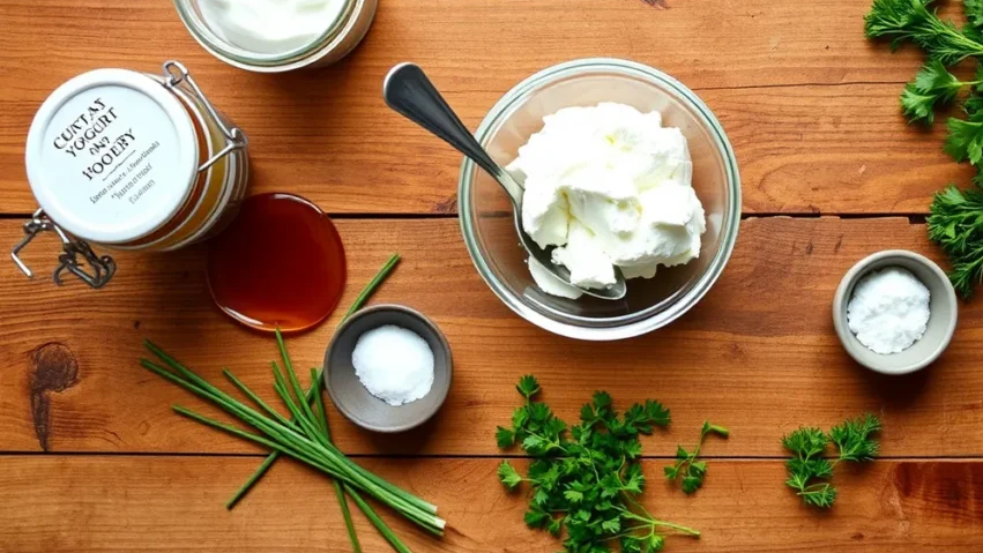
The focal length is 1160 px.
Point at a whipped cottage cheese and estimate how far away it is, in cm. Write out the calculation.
Position in the image: (608, 194)
Edge pixels: (535, 133), (686, 261)
Size in the image = sqrt((686 - 535)^2 + (261 - 133)^2) = 198 px
Real size: about 9.4 cm
Distance = focal length * real size / size in the image = 1160 * 9.4 / 198 = 55.1 cm
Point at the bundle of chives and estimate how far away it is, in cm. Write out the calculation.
Position in the image: (303, 436)
Edge pixels: (144, 339), (440, 533)
Size in the image = sqrt((440 - 144)^2 + (533 - 339)^2) = 354 px
Real size: about 18.7 cm
Distance = focal length * real size / size in the image = 1160 * 18.7 / 354 = 61.3 cm
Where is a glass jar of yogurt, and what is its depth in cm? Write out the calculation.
Position in the image: (131, 167)
Edge pixels: (12, 253), (232, 125)
Size in the image = sqrt((232 - 12)^2 + (253 - 125)^2) = 255 px
Real size: about 12.2 cm
Distance = focal length * real size / size in the image = 1160 * 12.2 / 255 = 55.5 cm
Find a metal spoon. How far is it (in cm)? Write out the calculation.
Position in the image: (454, 132)
Edge pixels: (391, 71), (603, 298)
Size in the image = sqrt((603 - 391)^2 + (298 - 71)^2) = 311 px
Real size: about 14.2 cm
Distance = focal length * real size / size in the image = 1160 * 14.2 / 311 = 53.0 cm
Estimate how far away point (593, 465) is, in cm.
60.6
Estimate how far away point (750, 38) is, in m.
0.620
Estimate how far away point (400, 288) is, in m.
0.622
